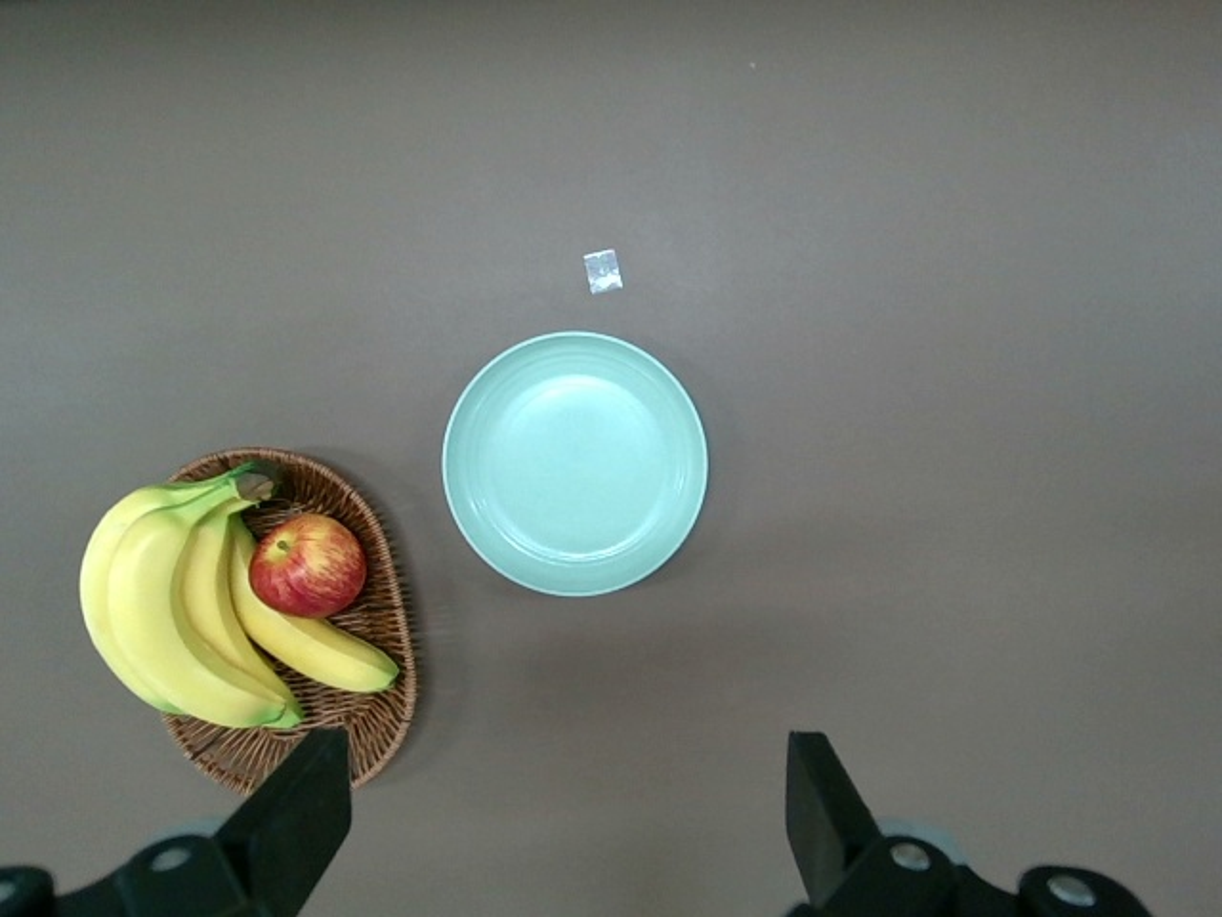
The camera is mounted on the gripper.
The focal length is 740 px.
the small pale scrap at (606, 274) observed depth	56.1 centimetres.
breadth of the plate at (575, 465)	20.0 centimetres.
